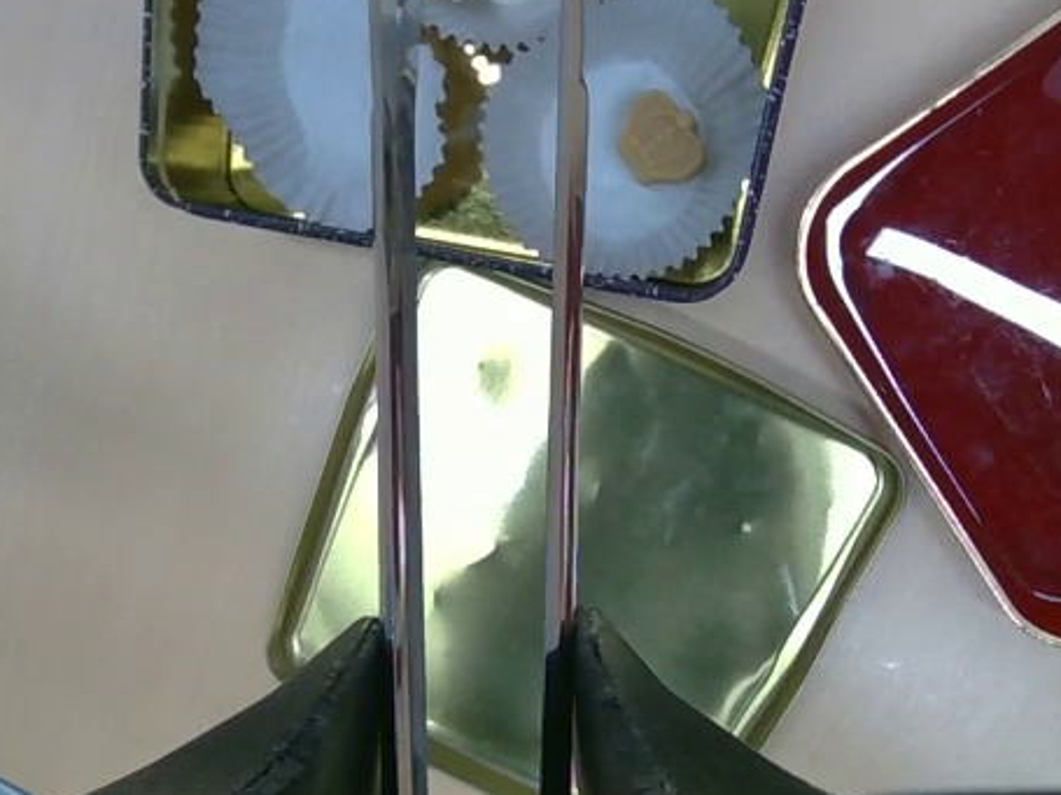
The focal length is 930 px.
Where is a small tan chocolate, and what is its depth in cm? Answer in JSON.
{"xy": [661, 148], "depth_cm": 26.0}
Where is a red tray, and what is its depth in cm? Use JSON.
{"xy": [1024, 269], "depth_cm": 26.5}
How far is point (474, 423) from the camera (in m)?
0.31
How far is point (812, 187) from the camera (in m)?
0.27
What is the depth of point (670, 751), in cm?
8.8
